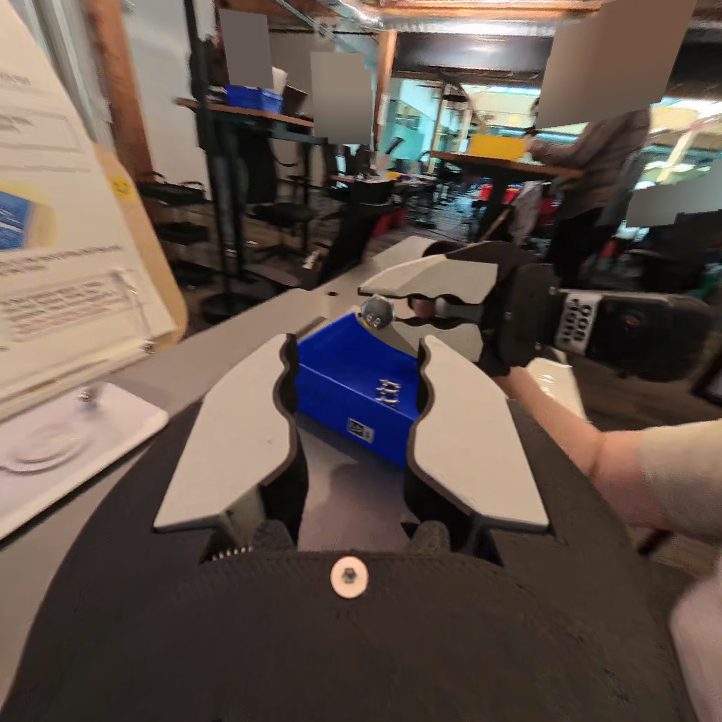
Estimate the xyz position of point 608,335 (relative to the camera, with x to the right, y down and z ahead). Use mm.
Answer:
(147, -15, 187)

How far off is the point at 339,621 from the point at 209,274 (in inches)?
111.86

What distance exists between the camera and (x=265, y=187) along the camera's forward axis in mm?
2700

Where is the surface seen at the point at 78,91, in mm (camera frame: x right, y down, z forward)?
(-2914, -2781, 3206)

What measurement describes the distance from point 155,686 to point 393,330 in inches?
6.42

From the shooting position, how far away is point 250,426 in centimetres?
8.3

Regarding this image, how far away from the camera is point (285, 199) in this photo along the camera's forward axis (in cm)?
437.7

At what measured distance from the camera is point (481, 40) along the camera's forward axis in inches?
188.22

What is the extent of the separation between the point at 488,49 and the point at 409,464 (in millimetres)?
7011

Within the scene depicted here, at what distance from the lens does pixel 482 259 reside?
0.650ft

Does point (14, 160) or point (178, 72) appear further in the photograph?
point (178, 72)

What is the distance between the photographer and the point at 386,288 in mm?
180

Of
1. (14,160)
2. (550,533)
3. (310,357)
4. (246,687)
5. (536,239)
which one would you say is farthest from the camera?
(536,239)

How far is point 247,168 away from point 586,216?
248.9 centimetres

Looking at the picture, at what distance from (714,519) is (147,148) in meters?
3.376

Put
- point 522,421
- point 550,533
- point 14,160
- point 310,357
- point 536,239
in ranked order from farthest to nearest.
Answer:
1. point 536,239
2. point 310,357
3. point 14,160
4. point 522,421
5. point 550,533

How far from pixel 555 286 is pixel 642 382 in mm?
2597

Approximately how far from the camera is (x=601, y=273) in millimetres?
2155

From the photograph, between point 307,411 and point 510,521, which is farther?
point 307,411

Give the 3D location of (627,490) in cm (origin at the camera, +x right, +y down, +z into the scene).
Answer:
(28.8, 14.0, 34.3)

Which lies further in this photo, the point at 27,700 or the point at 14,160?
the point at 14,160

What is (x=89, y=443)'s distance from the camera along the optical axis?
1.333 ft

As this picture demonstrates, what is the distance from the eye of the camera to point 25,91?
0.282 metres
